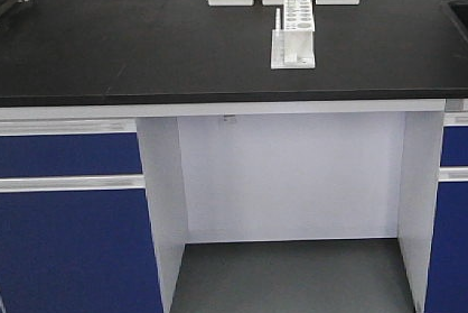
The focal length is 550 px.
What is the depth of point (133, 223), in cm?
131.8
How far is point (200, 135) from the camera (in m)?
1.60
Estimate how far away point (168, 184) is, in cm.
145.2
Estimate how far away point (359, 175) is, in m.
1.68
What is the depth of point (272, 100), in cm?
116.8
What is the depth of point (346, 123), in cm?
159.8
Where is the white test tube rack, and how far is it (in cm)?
(293, 36), 123.8 cm
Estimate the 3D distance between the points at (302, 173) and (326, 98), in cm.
57.5
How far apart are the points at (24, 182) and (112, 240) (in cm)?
24.5
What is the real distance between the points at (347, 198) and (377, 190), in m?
0.10
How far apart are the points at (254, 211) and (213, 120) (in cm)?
34.2
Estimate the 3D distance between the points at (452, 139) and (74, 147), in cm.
83.8
